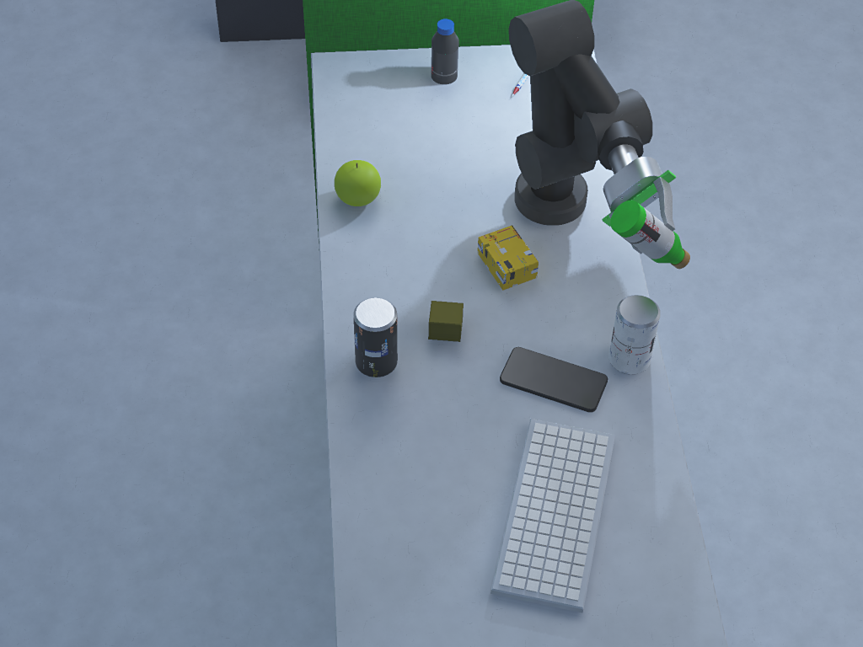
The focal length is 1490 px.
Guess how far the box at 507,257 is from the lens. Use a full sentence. Along the camera's viewing axis, the box at 507,257 is 2.42 m out.
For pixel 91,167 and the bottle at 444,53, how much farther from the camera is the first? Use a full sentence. How much farther pixel 91,167 is than the bottle at 444,53 from the camera: 1.21 m.
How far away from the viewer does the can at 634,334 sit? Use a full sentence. The can at 634,334 lies at roughly 2.24 m from the camera.
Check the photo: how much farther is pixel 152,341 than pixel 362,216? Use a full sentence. The offset in depth of pixel 152,341 relative to pixel 362,216 is 1.00 m.
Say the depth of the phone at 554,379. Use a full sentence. The z-distance from the camera to the phone at 554,379 is 2.30 m.
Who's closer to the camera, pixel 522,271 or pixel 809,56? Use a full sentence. In the depth comparison of pixel 522,271 and pixel 809,56, the closer one is pixel 522,271.
